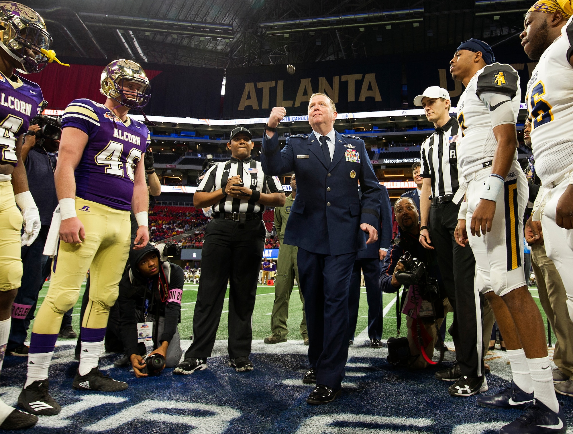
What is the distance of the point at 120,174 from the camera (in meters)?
2.62

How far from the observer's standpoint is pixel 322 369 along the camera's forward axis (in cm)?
238

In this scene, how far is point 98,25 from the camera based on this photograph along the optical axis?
1081 inches

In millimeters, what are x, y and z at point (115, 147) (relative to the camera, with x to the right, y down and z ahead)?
(-1197, -489, 2604)

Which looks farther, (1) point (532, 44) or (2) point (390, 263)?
(2) point (390, 263)

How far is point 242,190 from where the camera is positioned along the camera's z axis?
313cm

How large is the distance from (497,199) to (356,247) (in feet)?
3.12

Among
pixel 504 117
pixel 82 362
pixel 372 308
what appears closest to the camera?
pixel 504 117

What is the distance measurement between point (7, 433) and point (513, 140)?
292 cm

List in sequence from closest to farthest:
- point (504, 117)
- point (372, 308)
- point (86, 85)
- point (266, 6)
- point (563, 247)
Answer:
point (563, 247)
point (504, 117)
point (372, 308)
point (266, 6)
point (86, 85)

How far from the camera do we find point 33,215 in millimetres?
2254

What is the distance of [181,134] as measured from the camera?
4131 cm

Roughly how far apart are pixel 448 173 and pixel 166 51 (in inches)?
1560

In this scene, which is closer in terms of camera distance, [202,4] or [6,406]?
[6,406]

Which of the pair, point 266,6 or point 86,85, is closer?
point 266,6

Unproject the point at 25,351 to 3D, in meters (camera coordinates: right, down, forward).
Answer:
(-2.37, 1.22, 3.38)

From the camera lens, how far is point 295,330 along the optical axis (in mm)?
5145

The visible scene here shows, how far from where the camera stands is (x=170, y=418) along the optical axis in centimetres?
192

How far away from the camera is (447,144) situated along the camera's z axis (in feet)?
10.0

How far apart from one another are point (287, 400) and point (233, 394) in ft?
1.16

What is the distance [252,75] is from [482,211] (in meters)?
34.8

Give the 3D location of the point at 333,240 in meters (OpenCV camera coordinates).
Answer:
(0.33, 0.17, 2.62)

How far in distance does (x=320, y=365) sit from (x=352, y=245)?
83 cm
